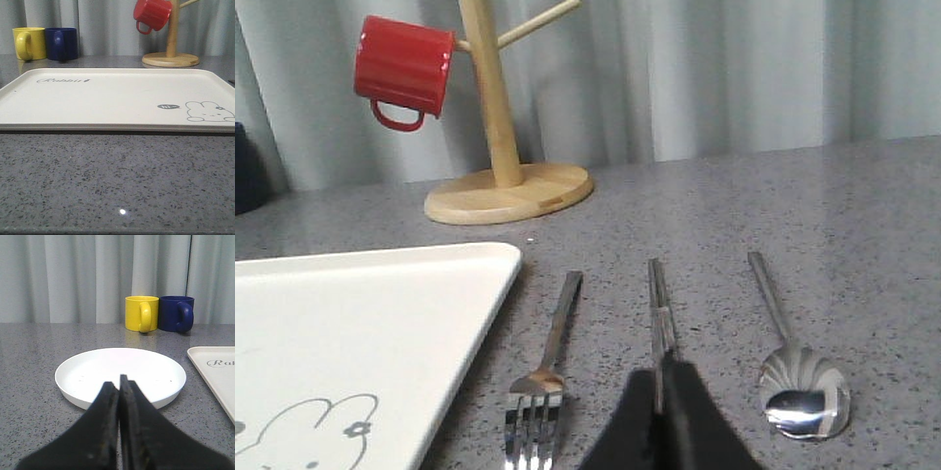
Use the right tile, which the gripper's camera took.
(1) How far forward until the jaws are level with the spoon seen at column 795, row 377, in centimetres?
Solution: roughly 14.2 cm
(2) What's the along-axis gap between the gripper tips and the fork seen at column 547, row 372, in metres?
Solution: roughly 0.150 m
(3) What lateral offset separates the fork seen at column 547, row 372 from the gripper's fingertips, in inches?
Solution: left: 2.0 in
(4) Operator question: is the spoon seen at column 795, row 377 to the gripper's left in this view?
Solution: nope
